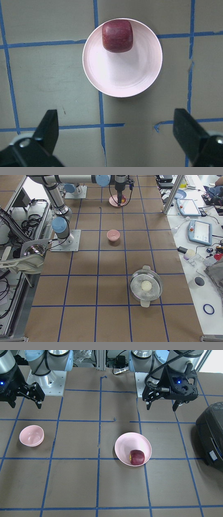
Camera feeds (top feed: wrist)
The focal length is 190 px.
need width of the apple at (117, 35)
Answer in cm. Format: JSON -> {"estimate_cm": 7}
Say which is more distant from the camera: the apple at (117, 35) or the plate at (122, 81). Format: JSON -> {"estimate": "plate"}
